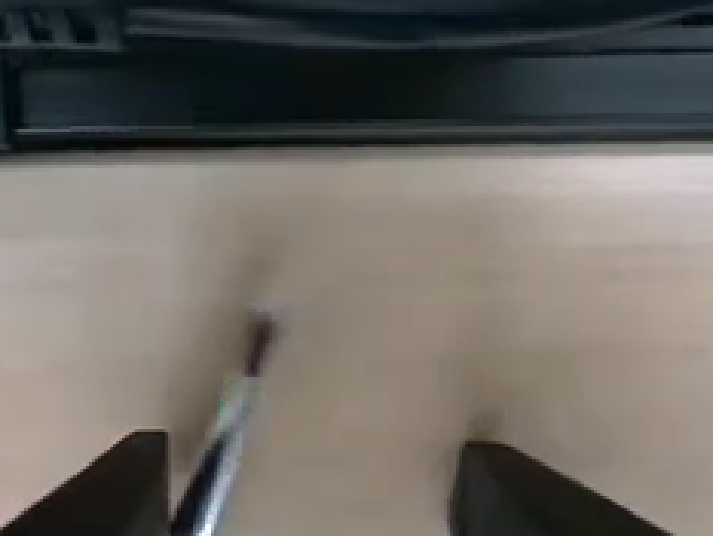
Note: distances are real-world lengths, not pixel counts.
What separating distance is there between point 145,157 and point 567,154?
4.2 centimetres

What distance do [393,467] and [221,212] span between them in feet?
0.10

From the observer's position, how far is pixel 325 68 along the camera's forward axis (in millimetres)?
97

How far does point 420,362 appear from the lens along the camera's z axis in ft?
0.34

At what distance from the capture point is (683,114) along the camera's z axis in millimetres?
98

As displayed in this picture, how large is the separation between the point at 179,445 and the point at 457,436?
0.03 m

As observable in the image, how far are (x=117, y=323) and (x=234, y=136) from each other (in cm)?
2.3

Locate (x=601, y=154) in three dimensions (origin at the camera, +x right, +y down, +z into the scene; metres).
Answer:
(0.023, -0.011, 0.100)

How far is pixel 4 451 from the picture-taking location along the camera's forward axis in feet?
0.34

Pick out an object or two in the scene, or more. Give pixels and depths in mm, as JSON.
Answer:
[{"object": "brush", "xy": [218, 476], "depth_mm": 101}]

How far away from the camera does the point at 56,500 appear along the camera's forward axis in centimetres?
8.3

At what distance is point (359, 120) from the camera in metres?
0.10

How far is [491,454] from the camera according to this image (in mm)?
102

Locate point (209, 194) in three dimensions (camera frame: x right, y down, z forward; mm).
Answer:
(-15, -7, 100)

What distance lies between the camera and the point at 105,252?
101 mm
